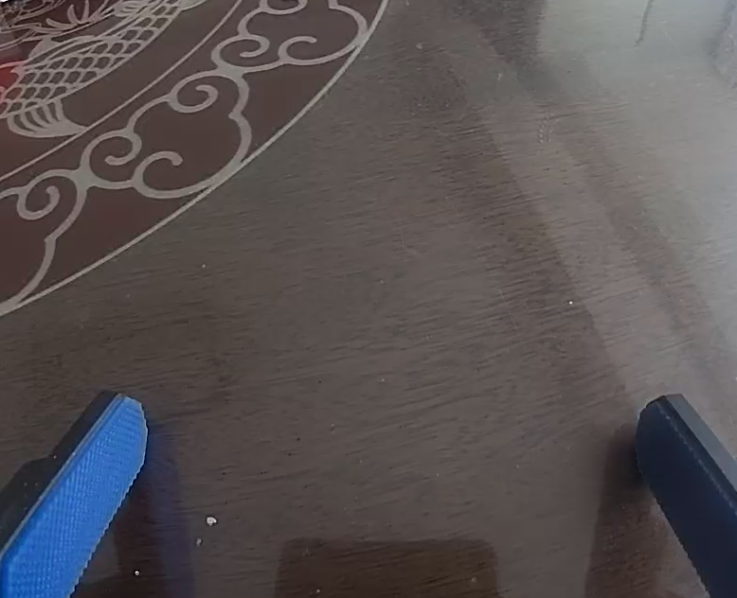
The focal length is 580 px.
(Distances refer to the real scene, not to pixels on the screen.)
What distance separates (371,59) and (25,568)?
0.163 meters

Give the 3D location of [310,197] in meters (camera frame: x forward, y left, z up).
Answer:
(0.145, 0.015, 0.025)

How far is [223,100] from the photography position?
163mm

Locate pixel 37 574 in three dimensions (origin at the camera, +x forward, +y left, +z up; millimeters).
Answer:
(69, 49, -42)

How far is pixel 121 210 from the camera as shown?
0.474 ft

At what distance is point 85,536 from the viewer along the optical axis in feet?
0.282

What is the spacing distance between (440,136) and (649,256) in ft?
0.212

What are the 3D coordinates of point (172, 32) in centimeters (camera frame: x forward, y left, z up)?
(18.3, 7.0, 9.3)

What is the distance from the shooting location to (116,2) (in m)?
0.197

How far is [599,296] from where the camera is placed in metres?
0.129

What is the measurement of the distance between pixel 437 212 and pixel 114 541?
10.7cm

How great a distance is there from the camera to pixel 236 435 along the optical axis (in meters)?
0.116

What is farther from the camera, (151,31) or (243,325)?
(151,31)

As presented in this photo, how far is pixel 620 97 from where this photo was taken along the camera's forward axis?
16.1 cm

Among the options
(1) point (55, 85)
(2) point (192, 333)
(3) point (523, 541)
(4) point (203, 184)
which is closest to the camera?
(3) point (523, 541)

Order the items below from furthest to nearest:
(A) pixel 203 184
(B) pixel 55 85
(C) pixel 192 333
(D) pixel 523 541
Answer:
(B) pixel 55 85
(A) pixel 203 184
(C) pixel 192 333
(D) pixel 523 541

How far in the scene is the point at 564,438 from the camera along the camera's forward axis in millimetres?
114

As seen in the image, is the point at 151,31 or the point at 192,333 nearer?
the point at 192,333

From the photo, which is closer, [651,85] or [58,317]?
[58,317]

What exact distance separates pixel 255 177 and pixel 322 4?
0.272ft

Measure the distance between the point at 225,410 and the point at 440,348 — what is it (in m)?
0.047

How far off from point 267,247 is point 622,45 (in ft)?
0.460

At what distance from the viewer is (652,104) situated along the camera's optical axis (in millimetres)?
160
